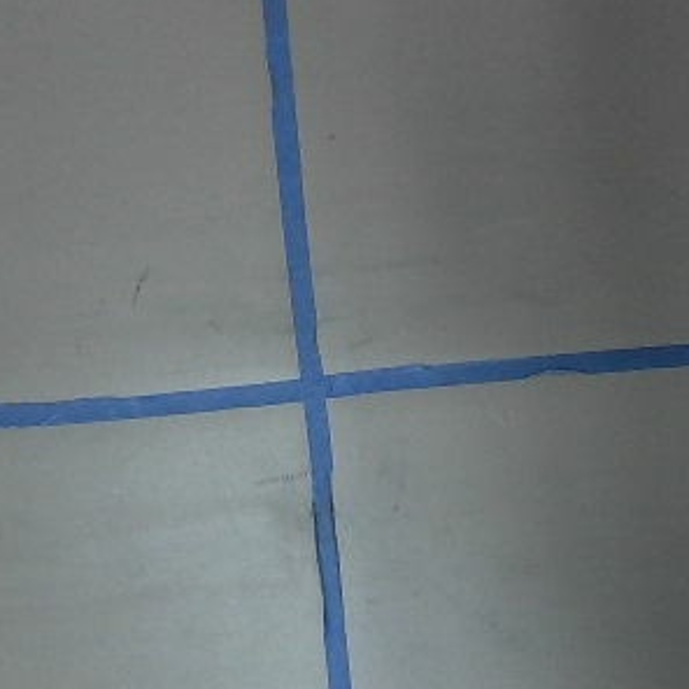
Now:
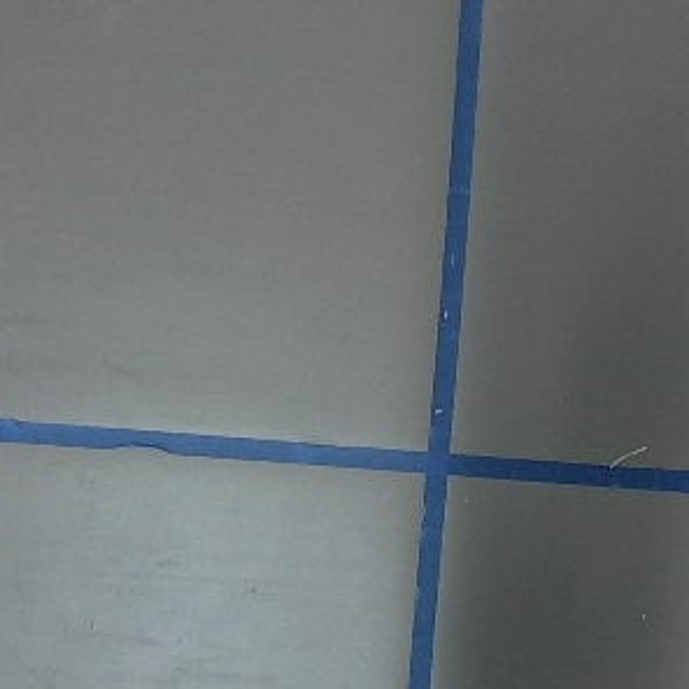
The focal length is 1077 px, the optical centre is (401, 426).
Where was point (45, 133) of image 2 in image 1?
[414, 60]
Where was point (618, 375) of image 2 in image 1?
out of view
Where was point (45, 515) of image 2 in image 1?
[464, 457]
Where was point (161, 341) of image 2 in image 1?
[562, 260]
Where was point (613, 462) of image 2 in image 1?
out of view
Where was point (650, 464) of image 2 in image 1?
out of view
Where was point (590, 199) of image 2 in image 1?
out of view
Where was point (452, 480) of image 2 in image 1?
out of view
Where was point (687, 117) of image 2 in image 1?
out of view
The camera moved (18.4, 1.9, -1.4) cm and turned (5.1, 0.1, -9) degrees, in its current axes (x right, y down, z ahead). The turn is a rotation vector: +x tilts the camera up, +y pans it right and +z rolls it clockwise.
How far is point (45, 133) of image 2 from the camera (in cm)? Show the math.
Same point in image 1: (414, 60)
Lens distortion: small
Corrected for the turn = (414, 60) rotated by (-5.1, -0.1, 9) degrees = (460, 170)
Parallax in x = 460 - 45 = 415 px
Pixels from centre = 460 - 401 = 59 px
Depth = (focal length * move right - pixels from centre * move ahead) / parallax = (1077 * 18.4 - 59 * (-1.4)) / 415 = (19816.8 - (-82.6)) / 415 = 19899.4 / 415 = 48.0 cm
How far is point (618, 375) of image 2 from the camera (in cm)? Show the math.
Same point in image 1: out of view, so can't triangulate
Depth by eye ≈ 47.9 cm
